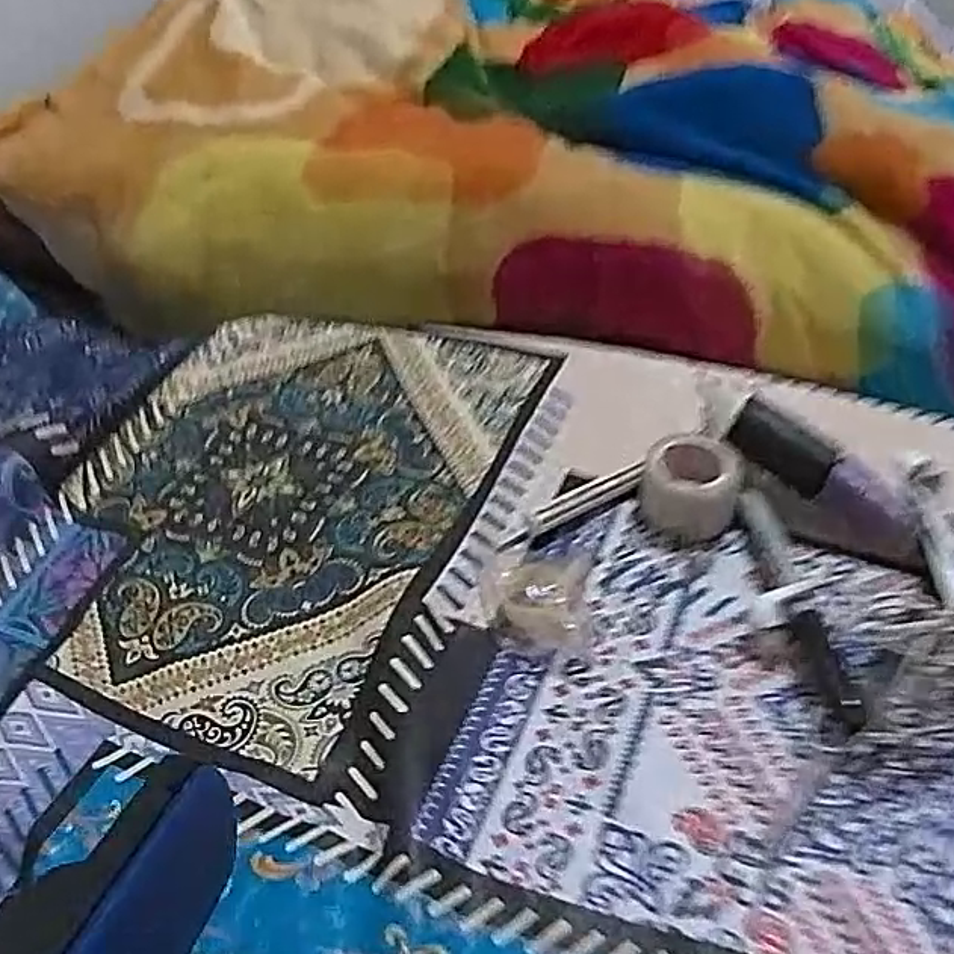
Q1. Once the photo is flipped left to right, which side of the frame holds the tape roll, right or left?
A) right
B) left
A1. B)

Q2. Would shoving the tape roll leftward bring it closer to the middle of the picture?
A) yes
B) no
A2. A)

